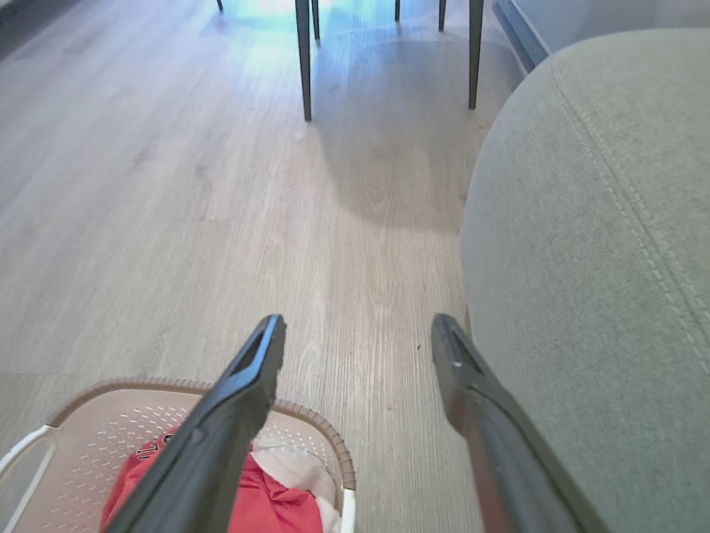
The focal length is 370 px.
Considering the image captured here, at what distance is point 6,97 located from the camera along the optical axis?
1144 mm

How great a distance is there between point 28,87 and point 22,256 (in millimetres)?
877

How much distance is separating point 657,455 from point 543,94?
9.75 inches

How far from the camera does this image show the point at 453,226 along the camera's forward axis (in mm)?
613

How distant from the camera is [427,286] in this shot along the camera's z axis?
21.38 inches

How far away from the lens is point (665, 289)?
157mm

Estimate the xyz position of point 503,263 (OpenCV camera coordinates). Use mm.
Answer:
(116, -3, 285)

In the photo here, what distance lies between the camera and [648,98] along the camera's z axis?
0.214 metres

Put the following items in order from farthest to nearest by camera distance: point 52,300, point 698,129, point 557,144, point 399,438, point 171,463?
point 52,300
point 399,438
point 557,144
point 698,129
point 171,463

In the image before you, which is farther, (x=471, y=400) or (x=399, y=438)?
(x=399, y=438)

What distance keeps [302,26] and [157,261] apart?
560mm

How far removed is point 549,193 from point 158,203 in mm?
726

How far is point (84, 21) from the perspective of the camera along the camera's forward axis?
151.3 centimetres

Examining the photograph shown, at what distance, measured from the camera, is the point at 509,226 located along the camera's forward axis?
27.6cm

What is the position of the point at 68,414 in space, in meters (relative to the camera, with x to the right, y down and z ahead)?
(-0.265, 0.137, 0.329)

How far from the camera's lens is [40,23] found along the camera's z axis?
5.186 feet

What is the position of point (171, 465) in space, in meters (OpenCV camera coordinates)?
(-0.033, 0.036, 0.065)

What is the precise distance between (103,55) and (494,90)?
4.346ft

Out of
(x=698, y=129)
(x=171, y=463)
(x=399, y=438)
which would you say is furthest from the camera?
(x=399, y=438)

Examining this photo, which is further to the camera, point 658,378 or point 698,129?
point 698,129

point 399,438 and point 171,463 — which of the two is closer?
point 171,463

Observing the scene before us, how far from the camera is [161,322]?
21.80 inches

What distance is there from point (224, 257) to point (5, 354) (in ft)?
1.177
